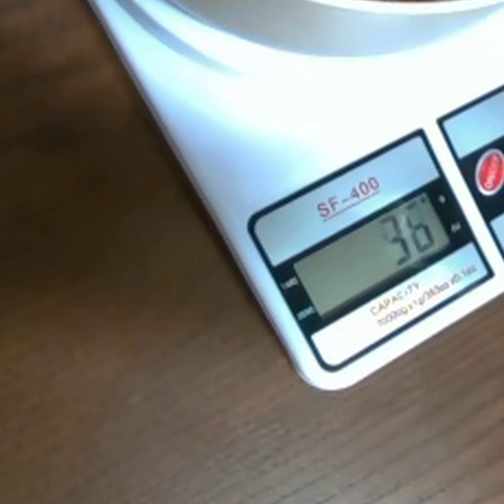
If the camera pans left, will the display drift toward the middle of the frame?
No
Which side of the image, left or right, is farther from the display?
Left
